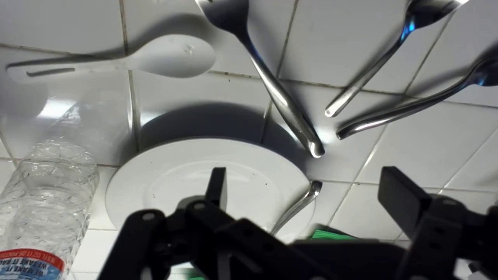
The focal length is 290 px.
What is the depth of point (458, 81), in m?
0.233
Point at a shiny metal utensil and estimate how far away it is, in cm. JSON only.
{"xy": [225, 12], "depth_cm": 17.5}
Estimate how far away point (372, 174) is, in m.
0.303
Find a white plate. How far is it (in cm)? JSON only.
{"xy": [165, 175], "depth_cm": 27.2}
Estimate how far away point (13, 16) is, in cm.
18.3
